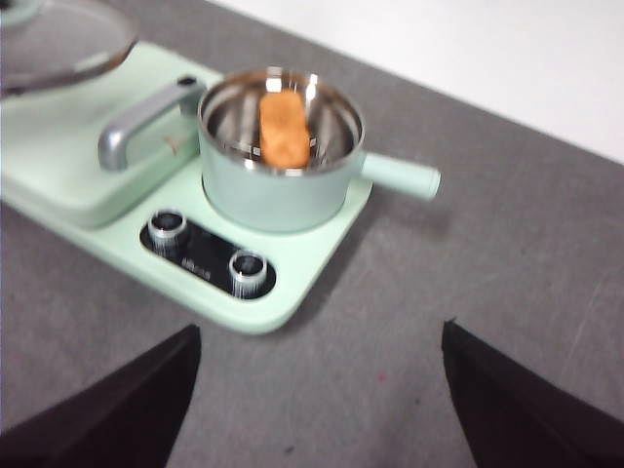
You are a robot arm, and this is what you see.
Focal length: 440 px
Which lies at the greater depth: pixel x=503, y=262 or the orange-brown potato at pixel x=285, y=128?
Pixel x=503, y=262.

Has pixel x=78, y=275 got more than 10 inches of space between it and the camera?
Yes.

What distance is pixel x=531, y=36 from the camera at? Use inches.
About 25.9 inches.

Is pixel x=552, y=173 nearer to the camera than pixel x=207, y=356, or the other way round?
Pixel x=207, y=356.

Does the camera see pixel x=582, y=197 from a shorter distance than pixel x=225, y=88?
No.

